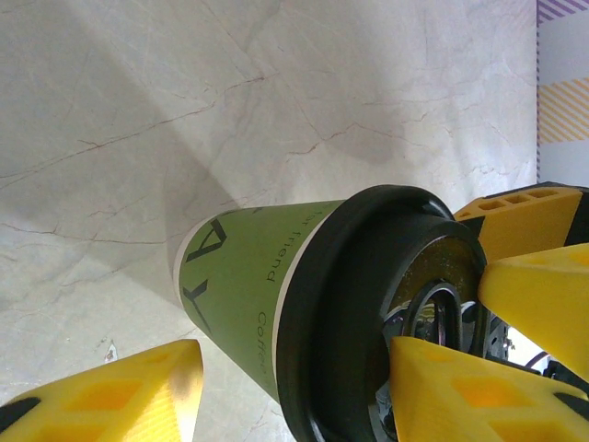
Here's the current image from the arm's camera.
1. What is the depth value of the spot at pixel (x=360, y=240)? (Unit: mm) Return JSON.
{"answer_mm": 93}
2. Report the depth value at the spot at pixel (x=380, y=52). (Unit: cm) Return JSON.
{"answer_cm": 26.9}
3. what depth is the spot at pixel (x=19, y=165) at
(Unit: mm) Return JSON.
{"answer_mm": 135}
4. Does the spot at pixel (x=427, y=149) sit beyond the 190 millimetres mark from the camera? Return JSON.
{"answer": true}
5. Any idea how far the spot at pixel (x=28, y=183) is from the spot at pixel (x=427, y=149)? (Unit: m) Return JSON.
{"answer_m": 0.295}
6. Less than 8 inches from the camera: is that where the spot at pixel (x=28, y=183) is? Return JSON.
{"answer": true}
